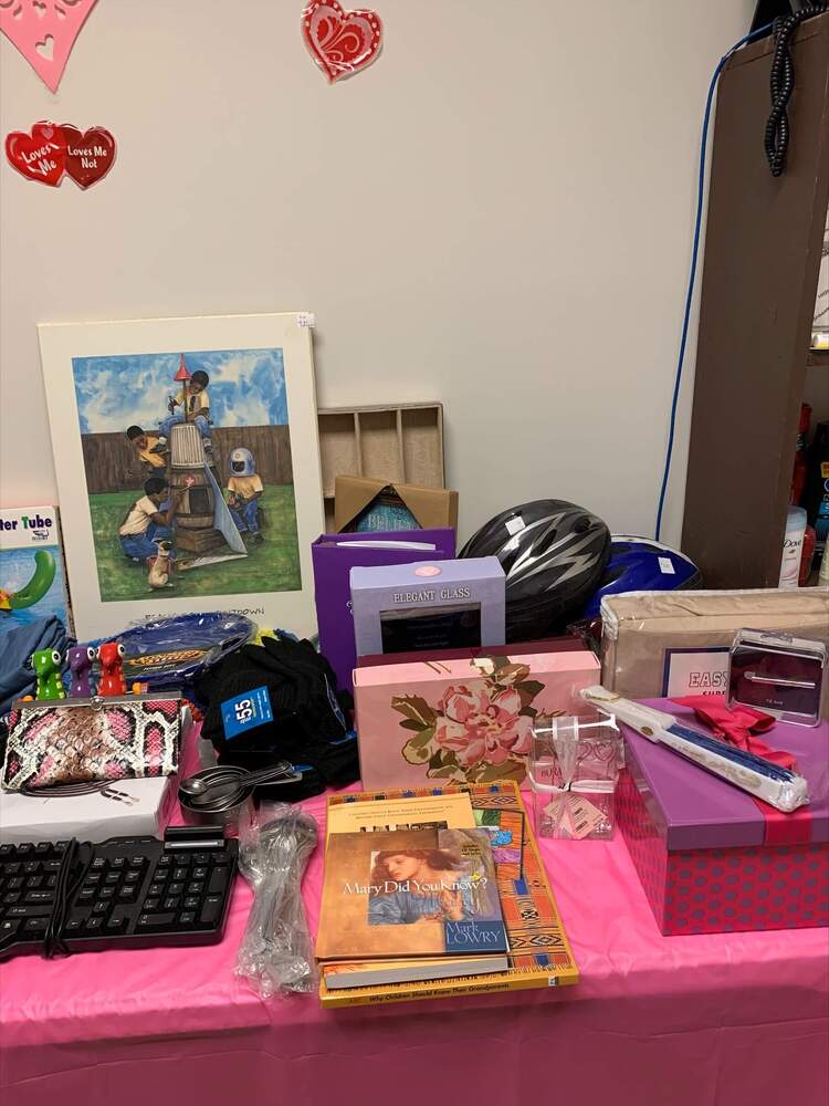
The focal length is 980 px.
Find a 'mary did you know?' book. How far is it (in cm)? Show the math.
Pixel: (409, 895)
Edge pixels: (323, 899), (497, 893)
Apparent size = sqrt((497 - 323)^2 + (899 - 893)^2) = 174 px
Actual size ≈ 17.8 cm
Distance from the camera = focal length * actual size / apparent size = 980 * 17.8 / 174 = 100.3 cm
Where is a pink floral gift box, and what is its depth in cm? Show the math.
Pixel: (462, 715)
Edge pixels: (360, 743), (597, 677)
Apparent size = sqrt((597 - 360)^2 + (743 - 677)^2) = 246 px
Actual size ≈ 29.1 cm
Distance from the camera = focal length * actual size / apparent size = 980 * 29.1 / 246 = 115.9 cm
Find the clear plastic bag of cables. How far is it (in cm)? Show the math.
Pixel: (276, 899)
Edge pixels: (274, 804), (279, 992)
Apparent size = sqrt((279 - 274)^2 + (992 - 804)^2) = 188 px
Actual size ≈ 19.7 cm
Distance from the camera = focal length * actual size / apparent size = 980 * 19.7 / 188 = 102.7 cm
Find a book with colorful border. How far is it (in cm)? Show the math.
Pixel: (516, 904)
Edge pixels: (463, 992), (516, 784)
Apparent size = sqrt((516 - 463)^2 + (992 - 784)^2) = 215 px
Actual size ≈ 21.5 cm
Distance from the camera = focal length * actual size / apparent size = 980 * 21.5 / 215 = 98.0 cm
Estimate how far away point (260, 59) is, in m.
1.419
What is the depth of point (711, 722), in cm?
107.1
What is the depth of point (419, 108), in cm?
145.4
